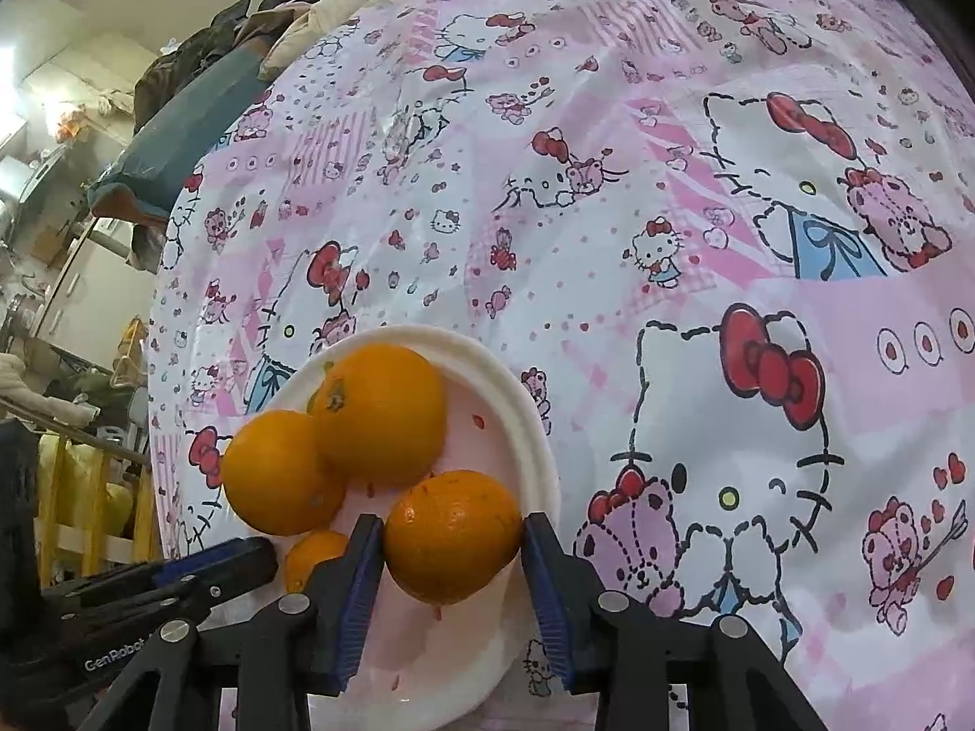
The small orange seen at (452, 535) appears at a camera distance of 10.0cm.
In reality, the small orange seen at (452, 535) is 3.9cm wide.
